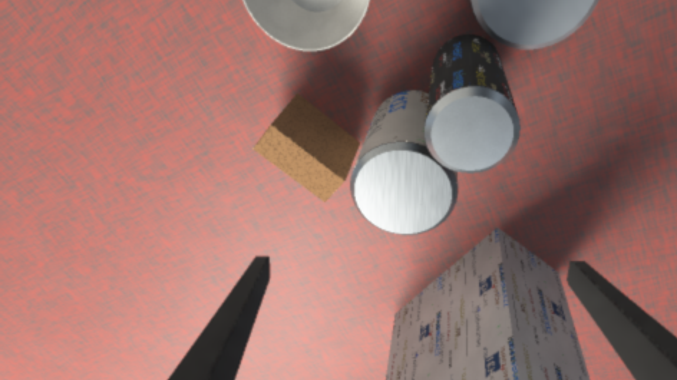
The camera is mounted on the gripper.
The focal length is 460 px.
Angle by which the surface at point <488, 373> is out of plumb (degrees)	0
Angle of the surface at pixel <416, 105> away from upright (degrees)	0
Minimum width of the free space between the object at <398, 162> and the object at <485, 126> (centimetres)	0.5
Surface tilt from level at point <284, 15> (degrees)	53
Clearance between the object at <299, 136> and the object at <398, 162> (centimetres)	1.3
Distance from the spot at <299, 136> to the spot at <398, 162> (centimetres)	9.6
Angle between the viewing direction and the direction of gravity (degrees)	33
